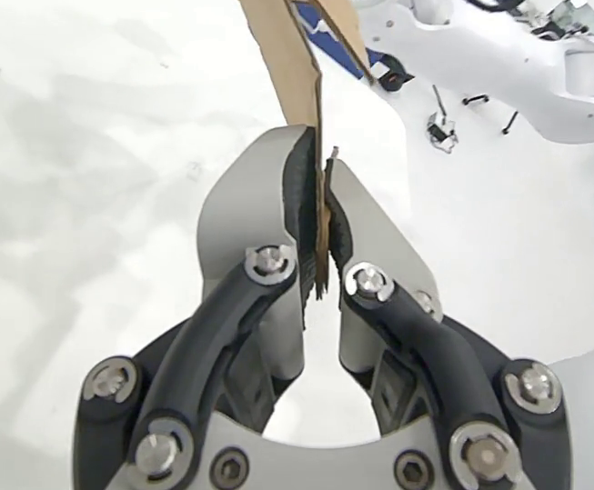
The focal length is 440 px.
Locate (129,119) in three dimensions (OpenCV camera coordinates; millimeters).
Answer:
(-148, -110, 377)

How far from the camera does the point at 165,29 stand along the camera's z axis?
472 mm

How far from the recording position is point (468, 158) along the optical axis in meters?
3.064

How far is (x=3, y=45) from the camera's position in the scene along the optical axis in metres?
0.334

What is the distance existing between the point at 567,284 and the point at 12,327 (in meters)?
3.363

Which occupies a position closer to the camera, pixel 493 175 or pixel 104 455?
pixel 104 455

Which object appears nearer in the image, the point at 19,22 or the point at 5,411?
the point at 5,411

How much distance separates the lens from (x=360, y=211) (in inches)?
4.24

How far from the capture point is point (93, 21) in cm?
40.9

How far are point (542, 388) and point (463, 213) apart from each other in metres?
2.631

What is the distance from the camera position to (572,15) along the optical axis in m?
5.390

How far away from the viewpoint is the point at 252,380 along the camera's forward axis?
90 mm

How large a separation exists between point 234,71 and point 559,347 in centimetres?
252.1

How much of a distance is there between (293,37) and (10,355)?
235mm

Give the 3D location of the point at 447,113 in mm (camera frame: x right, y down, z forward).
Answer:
(1164, -1006, 3209)

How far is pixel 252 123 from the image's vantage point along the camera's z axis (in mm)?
482

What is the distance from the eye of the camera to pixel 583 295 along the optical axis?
2998mm

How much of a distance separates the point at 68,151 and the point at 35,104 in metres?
0.048

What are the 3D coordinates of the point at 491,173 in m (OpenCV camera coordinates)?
(1.470, -0.529, 3.175)

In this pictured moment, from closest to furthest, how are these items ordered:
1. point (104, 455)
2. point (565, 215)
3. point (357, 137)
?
point (104, 455), point (357, 137), point (565, 215)

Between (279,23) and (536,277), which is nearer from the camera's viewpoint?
(279,23)

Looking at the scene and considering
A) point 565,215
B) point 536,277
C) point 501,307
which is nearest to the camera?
point 501,307

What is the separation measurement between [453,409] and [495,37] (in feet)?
1.268
